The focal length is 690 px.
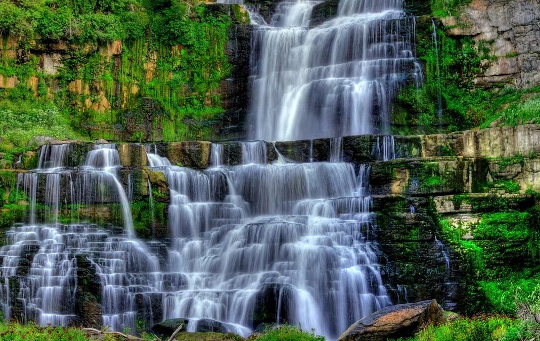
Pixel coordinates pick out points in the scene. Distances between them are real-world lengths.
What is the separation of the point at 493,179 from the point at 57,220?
1547 cm

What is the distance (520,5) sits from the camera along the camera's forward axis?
1242 inches

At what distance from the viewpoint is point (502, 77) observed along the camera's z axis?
31.6 meters

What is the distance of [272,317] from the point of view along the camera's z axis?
2044cm

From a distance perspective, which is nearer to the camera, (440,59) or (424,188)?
(424,188)

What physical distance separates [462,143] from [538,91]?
6.85 metres

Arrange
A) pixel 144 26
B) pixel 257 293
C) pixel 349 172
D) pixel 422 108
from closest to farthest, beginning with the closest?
pixel 257 293
pixel 349 172
pixel 422 108
pixel 144 26

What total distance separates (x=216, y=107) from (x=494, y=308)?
18.9m

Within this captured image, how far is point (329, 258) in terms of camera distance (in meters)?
21.8

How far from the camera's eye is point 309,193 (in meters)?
25.2

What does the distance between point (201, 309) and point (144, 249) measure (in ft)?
11.9

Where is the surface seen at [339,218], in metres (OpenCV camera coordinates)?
(2.32, 1.61, 23.08)

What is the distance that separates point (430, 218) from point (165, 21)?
20.3m

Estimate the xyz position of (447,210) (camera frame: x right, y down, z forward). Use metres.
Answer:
(5.87, 1.34, 22.89)

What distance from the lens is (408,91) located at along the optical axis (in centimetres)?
3065

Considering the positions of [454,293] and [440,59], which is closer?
[454,293]

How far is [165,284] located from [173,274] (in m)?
0.57

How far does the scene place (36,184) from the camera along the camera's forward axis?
2513 cm

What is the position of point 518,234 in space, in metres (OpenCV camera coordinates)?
(8.15, 2.10, 22.62)

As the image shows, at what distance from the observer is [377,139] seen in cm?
2633

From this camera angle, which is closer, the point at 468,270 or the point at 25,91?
the point at 468,270

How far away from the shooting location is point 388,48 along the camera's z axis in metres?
31.8

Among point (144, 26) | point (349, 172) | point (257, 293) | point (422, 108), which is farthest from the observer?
point (144, 26)
